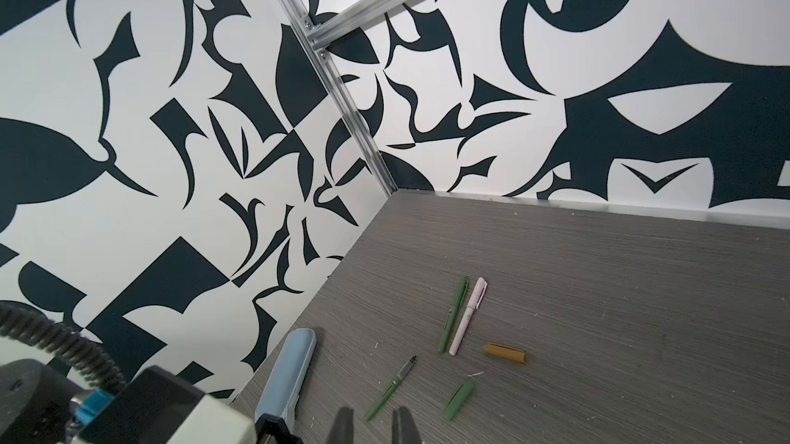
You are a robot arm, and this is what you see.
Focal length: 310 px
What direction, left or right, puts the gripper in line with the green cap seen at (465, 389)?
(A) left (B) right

B

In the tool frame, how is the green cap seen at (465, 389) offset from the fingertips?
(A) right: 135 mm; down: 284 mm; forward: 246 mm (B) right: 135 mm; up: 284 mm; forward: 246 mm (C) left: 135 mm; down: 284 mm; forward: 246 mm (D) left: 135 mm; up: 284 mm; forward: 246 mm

A

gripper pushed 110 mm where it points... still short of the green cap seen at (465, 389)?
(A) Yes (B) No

A

